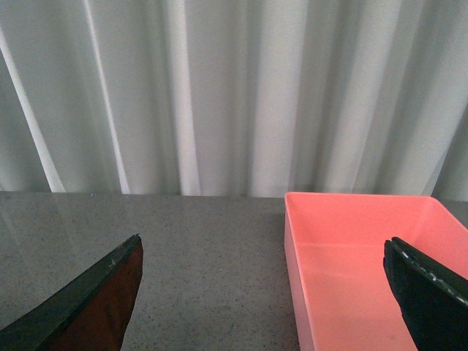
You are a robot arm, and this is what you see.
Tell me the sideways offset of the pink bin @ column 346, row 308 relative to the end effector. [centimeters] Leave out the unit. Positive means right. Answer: +14.8
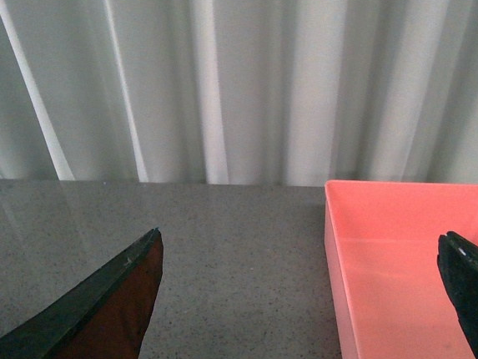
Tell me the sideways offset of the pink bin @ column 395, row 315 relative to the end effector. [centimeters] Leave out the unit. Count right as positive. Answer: +14.7
